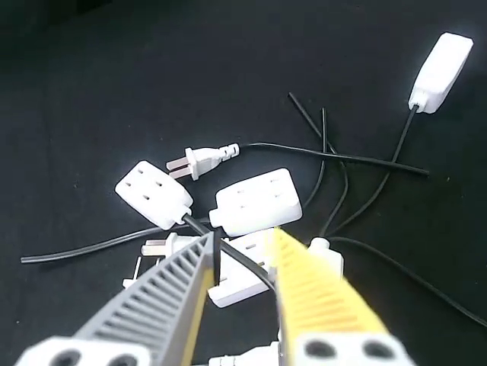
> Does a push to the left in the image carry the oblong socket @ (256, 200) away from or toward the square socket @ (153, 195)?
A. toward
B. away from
A.
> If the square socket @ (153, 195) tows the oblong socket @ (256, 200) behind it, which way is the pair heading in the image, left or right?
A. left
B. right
A.
